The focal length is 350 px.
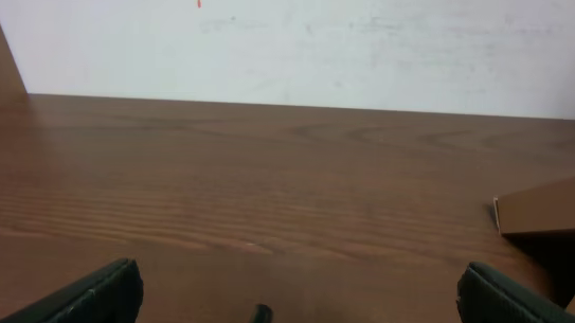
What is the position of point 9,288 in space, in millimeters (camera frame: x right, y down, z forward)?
(-231, 105, 291)

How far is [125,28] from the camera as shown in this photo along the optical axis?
559mm

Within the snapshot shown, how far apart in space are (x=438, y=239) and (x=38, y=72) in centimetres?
70.0

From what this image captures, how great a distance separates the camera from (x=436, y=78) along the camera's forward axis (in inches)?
21.53

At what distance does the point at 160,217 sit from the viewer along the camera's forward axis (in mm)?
367

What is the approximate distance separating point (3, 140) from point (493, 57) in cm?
74.2

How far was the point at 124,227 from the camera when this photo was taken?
0.354 metres

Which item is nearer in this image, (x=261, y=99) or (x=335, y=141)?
(x=335, y=141)

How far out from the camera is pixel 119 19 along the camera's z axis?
1.813ft

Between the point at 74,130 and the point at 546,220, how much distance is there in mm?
608

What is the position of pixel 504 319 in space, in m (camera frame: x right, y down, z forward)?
(0.048, 0.035, 0.075)

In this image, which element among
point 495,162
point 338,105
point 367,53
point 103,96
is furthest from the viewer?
point 103,96

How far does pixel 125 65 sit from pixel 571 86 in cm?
73.8

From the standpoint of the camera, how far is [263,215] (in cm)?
36.9

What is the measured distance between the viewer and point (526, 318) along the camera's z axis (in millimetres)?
68

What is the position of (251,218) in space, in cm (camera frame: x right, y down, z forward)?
(-3.8, 6.0, 36.6)

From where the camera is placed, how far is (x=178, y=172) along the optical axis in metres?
0.439

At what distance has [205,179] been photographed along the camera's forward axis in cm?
42.5

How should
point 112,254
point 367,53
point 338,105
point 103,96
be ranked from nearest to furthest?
point 112,254 → point 367,53 → point 338,105 → point 103,96

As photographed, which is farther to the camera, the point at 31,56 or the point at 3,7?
the point at 31,56

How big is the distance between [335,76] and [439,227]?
0.306 metres

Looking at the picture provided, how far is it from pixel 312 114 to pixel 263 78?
0.339 ft

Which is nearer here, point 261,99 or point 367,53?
point 367,53
